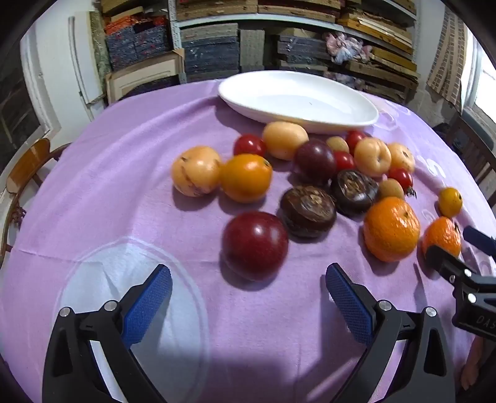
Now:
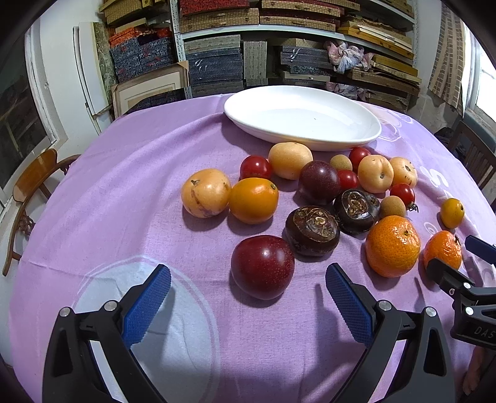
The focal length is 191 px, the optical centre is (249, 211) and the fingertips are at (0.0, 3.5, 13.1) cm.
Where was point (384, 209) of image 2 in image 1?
[382, 191]
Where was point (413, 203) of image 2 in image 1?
[411, 188]
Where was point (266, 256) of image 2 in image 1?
[259, 233]
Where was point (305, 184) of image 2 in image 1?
[300, 163]
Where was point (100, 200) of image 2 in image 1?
[89, 183]
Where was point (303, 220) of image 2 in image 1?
[297, 198]
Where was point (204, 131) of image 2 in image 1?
[198, 113]
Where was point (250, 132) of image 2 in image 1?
[245, 113]
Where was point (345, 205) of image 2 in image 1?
[341, 186]
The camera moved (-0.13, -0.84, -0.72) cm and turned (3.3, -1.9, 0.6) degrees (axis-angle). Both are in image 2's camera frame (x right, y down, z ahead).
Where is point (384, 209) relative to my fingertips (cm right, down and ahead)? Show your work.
In image 1: (382, 191)
Lens distortion: too large to triangulate
Estimated depth ≈ 14.4 cm
Right of the camera ≈ 12.5 cm
Down from the camera ≈ -0.2 cm
From the fingertips = (right, down, depth) - fingertips = (12.5, -0.2, 14.4) - (0.0, 3.5, 13.1) = (12.5, -3.7, 1.3) cm
Would closing now pinch that exact spot? no
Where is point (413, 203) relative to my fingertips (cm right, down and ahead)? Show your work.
In image 1: (411, 188)
Lens distortion: too large to triangulate
Estimated depth ≈ 14.0 cm
Right of the camera ≈ 16.5 cm
Down from the camera ≈ -0.8 cm
From the fingertips = (right, down, depth) - fingertips = (16.5, -0.8, 14.0) - (0.0, 3.5, 13.1) = (16.5, -4.3, 0.9) cm
Would closing now pinch that exact spot? no
